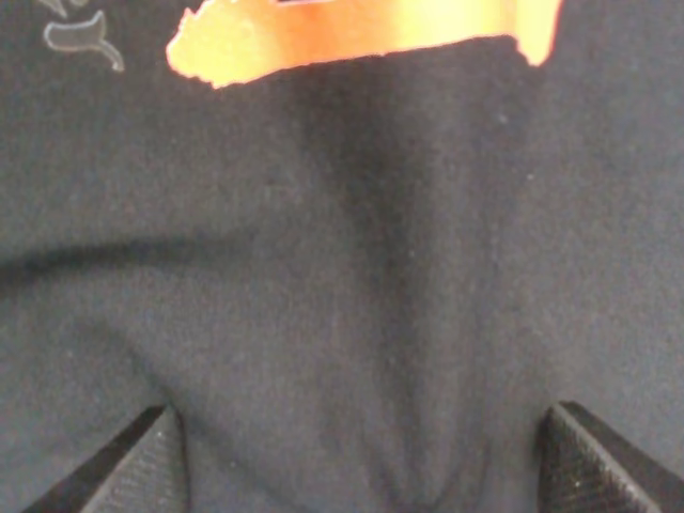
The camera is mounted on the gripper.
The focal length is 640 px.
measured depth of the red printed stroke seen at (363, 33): 9.7 centimeters
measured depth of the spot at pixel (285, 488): 12.3 centimeters
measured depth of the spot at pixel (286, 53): 9.8 centimeters
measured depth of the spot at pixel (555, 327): 11.9 centimeters
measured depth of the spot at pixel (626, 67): 10.3 centimeters
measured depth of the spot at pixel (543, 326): 11.8 centimeters
